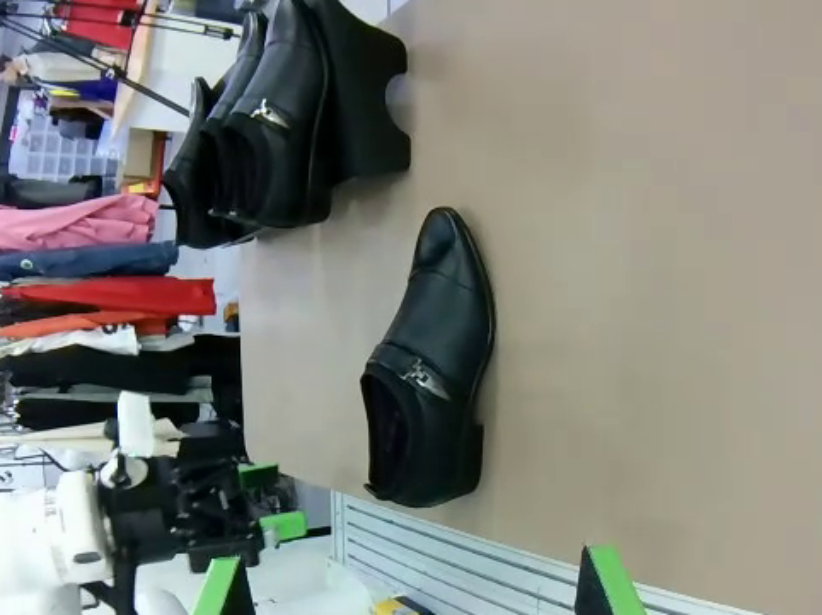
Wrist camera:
how long the shoe at (422, 380) is? Measure in centimeters. Just the number.
Answer:
27.4
What width must the gripper clear to close on the shoe at (422, 380)? Measure in centimeters. Just the number.
Answer:
10.1
What's the range from the camera to the shoe at (422, 380)? Measure in centimeters. Just the number.
Answer:
52.2
